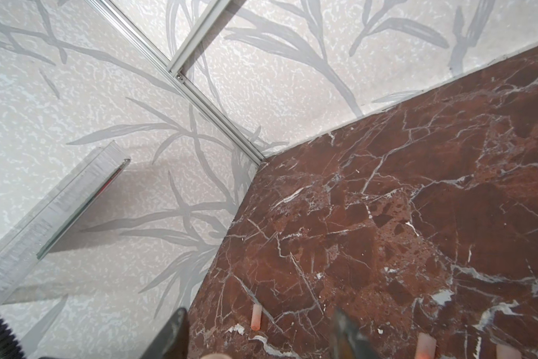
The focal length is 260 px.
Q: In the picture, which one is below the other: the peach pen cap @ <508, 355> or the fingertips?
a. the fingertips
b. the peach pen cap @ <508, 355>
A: b
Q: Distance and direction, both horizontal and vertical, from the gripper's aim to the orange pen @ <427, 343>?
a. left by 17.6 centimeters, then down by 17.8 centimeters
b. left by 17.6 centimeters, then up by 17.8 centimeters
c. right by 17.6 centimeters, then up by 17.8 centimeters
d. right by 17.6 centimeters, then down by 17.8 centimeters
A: d
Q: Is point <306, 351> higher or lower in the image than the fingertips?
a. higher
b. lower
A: b
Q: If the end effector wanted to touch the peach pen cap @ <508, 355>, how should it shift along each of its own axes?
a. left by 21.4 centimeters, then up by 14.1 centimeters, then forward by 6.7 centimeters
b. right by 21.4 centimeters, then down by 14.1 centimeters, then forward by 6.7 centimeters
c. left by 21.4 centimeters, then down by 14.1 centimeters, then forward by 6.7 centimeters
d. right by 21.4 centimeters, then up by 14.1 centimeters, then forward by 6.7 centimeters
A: b
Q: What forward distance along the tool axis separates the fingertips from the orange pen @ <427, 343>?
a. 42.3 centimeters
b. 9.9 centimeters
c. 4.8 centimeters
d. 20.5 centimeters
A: b
